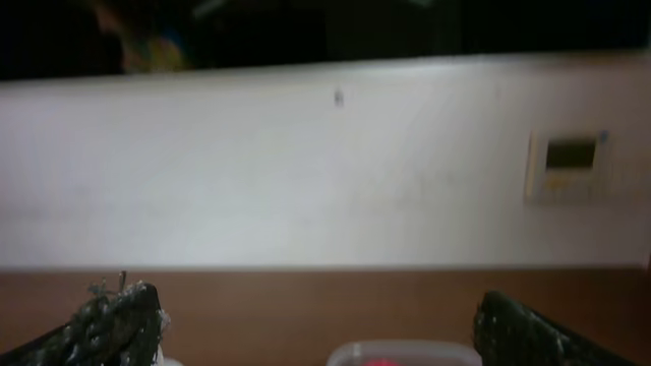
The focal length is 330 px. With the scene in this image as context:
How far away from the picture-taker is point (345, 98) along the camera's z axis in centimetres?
60.0

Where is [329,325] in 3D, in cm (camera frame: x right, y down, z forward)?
(1.0, 21.6, 49.5)

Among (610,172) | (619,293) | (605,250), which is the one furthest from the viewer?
(605,250)

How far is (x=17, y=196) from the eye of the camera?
68.4 cm

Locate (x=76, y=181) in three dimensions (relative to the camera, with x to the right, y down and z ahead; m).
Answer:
(-0.503, -0.001, 0.669)

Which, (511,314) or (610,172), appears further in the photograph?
(610,172)

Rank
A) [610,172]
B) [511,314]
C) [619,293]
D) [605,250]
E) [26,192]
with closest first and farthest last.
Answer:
1. [511,314]
2. [619,293]
3. [610,172]
4. [605,250]
5. [26,192]

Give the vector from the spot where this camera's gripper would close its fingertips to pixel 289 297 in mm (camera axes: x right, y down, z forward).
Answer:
(-58, 167, 481)

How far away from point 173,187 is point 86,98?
235 millimetres

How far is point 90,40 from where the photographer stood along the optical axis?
2.022ft

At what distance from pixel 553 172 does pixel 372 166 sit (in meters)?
0.331

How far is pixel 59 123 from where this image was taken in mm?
645

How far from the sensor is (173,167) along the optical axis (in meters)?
0.649

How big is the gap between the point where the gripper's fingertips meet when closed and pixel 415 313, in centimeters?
48.1

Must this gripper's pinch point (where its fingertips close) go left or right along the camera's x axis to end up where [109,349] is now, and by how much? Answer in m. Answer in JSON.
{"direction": "left", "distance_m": 0.047}

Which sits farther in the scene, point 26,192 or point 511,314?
point 26,192

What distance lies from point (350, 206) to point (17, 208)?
2.293 ft

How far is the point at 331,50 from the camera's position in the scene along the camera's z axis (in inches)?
23.15

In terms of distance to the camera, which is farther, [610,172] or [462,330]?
[610,172]

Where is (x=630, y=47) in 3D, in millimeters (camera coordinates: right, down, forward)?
(518, -227, 552)

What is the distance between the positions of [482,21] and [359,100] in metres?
0.245

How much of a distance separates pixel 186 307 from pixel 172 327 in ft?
0.178

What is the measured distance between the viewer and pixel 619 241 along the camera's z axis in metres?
0.624

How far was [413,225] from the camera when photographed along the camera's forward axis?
0.646 meters

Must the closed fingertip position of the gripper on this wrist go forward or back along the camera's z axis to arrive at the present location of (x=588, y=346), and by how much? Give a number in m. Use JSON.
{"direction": "back", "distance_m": 0.033}

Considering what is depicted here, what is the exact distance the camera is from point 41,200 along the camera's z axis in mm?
683

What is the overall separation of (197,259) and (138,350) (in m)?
0.654
